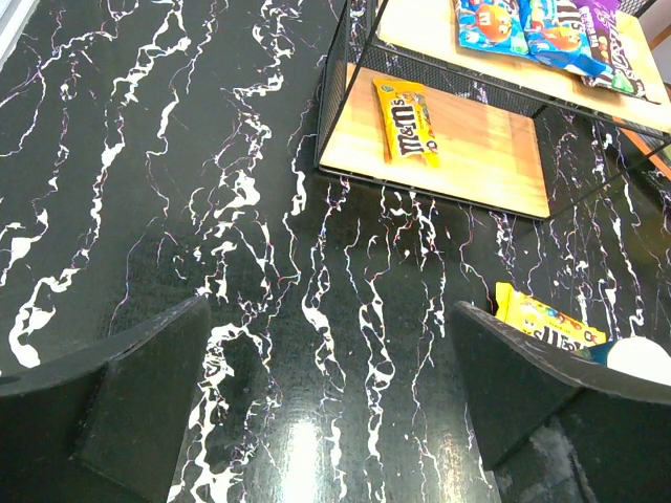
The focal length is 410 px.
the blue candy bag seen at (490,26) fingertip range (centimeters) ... 27.2
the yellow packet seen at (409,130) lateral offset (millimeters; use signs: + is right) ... 78
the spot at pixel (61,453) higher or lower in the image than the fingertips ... lower
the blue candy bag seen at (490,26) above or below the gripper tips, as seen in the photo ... above
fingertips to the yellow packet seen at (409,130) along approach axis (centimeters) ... 30.9
